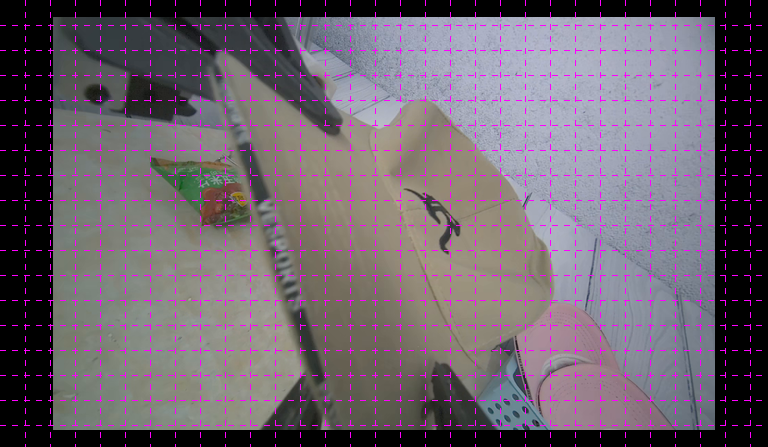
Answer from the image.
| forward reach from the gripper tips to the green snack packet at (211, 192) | 10.0 inches. |
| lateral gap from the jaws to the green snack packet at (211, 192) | Left: 9.5 inches. |
